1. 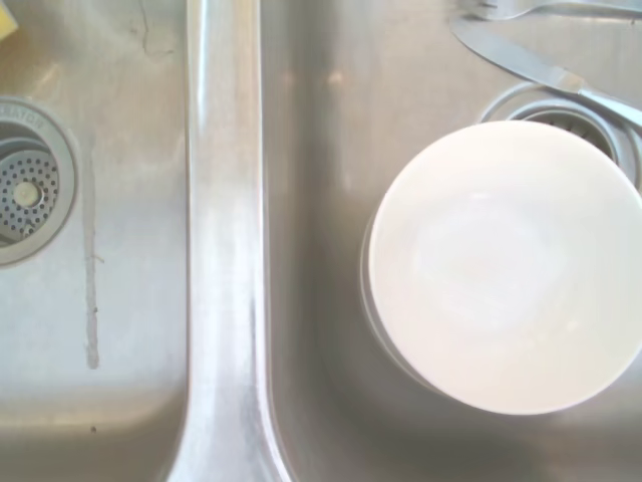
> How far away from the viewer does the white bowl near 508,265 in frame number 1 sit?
338 mm
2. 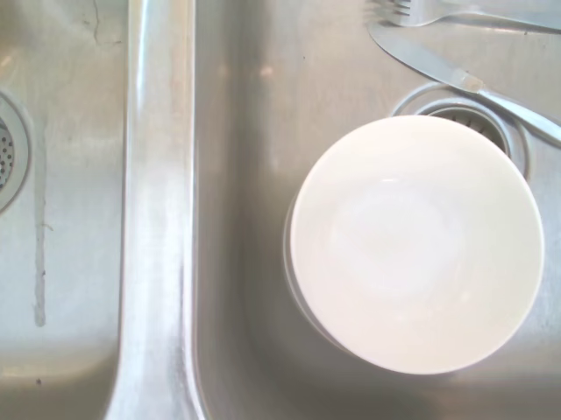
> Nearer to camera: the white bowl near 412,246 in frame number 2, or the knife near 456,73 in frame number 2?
The white bowl
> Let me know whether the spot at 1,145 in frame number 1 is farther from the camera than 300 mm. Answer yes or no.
Yes
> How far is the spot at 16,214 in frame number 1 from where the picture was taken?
427 mm
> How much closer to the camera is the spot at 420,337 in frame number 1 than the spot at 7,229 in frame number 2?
90 mm
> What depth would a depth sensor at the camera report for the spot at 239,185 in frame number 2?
409 mm
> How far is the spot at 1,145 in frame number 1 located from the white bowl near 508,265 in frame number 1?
352 mm
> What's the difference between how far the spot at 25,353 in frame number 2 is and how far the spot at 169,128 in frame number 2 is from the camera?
181 mm
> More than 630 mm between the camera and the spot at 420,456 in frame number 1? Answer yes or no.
No
